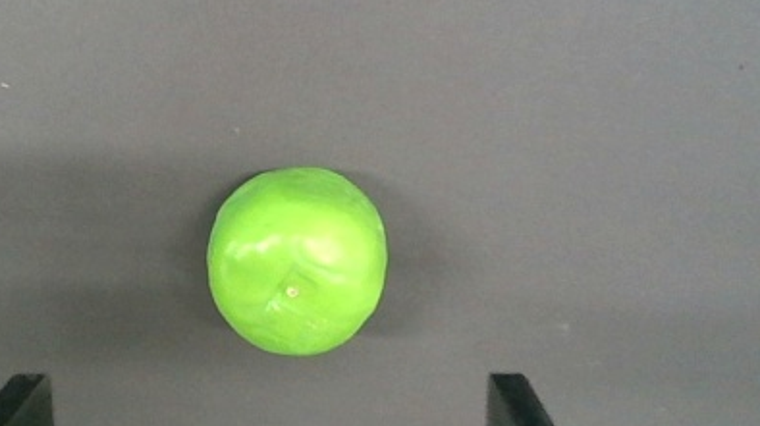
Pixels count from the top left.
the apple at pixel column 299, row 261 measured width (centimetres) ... 7.5
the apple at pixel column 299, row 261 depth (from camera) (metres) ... 0.296
